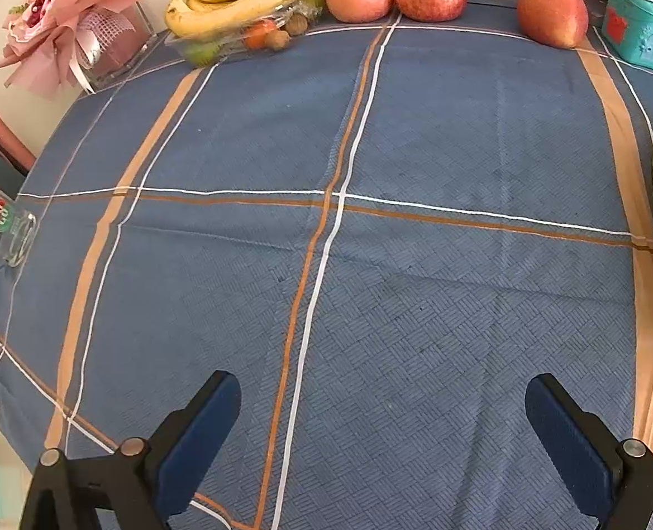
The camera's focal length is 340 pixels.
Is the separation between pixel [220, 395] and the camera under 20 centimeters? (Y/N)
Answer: Y
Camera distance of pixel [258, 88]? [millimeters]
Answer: 293 millimeters
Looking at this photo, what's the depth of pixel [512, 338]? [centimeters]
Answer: 15.6 centimeters
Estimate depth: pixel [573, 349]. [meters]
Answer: 0.143 meters
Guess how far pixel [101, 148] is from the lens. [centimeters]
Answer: 35.1 centimeters
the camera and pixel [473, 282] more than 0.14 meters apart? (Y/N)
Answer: Y
